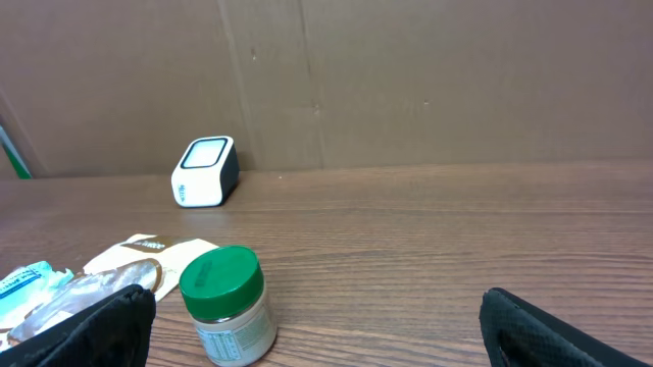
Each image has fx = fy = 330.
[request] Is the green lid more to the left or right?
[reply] left
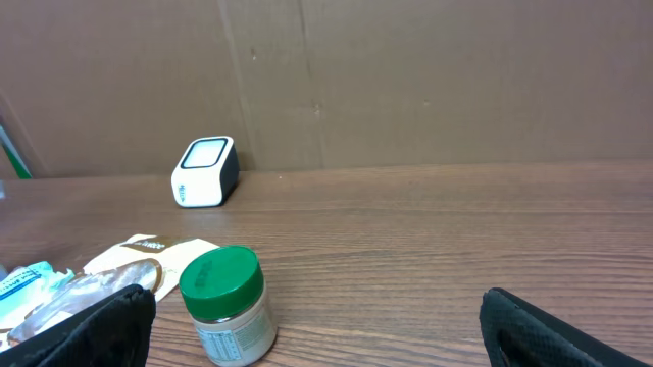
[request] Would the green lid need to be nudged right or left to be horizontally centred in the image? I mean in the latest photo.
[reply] right
